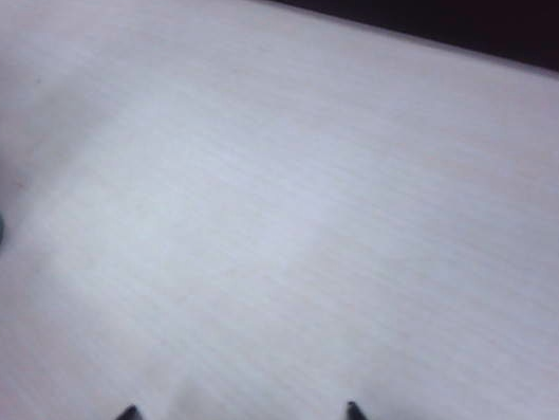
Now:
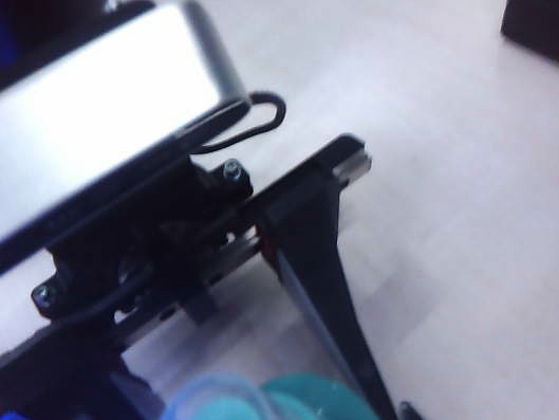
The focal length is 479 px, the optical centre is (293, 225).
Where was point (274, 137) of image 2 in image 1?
out of view
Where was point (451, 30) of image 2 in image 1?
out of view
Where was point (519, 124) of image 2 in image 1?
[145, 32]
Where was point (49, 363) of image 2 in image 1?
out of view
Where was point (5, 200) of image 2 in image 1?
out of view
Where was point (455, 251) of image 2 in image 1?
[61, 154]
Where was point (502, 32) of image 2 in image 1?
out of view
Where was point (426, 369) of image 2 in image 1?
out of view
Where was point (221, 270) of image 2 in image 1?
out of view
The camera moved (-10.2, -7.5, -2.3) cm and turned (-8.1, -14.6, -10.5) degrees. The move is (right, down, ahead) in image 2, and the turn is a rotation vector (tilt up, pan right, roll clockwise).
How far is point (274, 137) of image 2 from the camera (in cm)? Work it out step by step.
Same point in image 1: out of view, so can't triangulate
Depth by eye ≈ 27.7 cm
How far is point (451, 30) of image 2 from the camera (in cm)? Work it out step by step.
Same point in image 1: out of view, so can't triangulate
Depth by eye ≈ 27.9 cm
